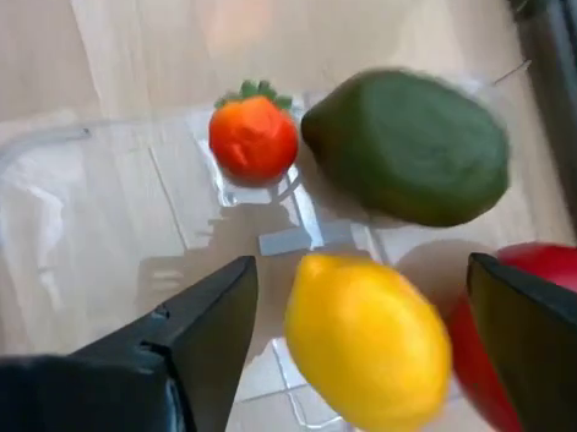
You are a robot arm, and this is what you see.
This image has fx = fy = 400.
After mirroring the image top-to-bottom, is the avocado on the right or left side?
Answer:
Right
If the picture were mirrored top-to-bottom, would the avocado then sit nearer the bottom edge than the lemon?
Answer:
Yes
